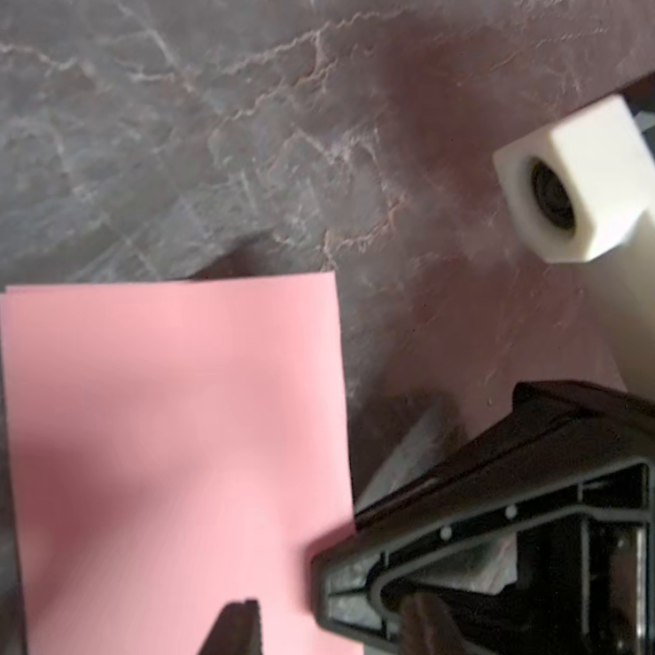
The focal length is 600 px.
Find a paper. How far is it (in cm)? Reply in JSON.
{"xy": [175, 389], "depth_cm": 12.8}
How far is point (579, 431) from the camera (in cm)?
14.6
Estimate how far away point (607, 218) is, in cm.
13.5
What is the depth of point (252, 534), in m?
0.135
